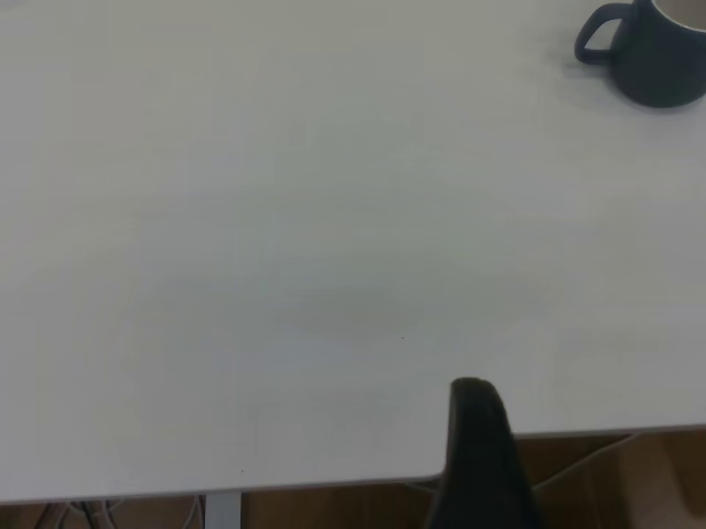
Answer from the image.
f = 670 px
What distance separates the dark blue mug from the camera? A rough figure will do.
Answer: 514 mm
